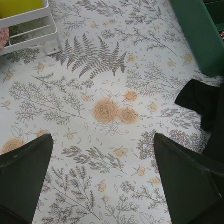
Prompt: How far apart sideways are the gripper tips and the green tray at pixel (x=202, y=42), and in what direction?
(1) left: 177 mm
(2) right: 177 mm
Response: (2) right: 177 mm

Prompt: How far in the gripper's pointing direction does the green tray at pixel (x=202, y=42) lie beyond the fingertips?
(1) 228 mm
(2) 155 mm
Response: (1) 228 mm

